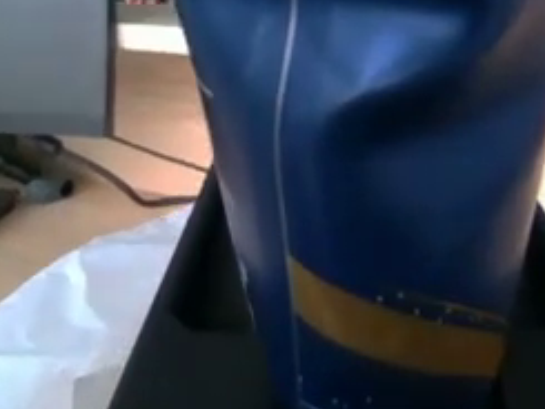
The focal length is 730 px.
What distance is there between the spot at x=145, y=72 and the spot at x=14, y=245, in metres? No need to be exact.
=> Roughly 0.18 metres.
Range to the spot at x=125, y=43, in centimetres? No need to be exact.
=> About 53 centimetres from the camera.
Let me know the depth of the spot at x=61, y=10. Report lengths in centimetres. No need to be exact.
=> It's 52 centimetres away.
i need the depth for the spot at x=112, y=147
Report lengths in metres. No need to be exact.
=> Looks like 0.69 metres.
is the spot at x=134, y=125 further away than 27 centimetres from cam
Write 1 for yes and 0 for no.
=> 1
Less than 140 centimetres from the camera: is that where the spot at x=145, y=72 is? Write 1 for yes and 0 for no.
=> 1
